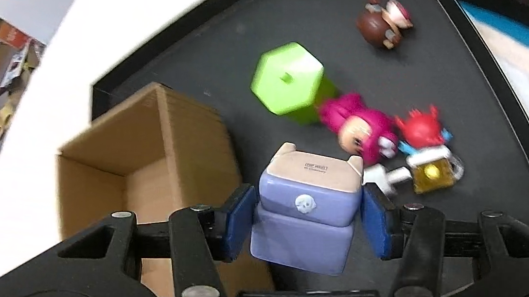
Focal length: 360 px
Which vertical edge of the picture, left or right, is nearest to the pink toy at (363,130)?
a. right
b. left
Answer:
a.
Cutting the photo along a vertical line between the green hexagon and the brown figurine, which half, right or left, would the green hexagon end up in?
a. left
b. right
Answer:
a.
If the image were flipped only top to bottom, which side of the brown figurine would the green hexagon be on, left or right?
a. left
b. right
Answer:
a.
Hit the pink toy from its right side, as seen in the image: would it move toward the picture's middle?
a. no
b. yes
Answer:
b.
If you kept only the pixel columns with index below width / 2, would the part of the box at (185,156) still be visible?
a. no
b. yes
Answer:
b.
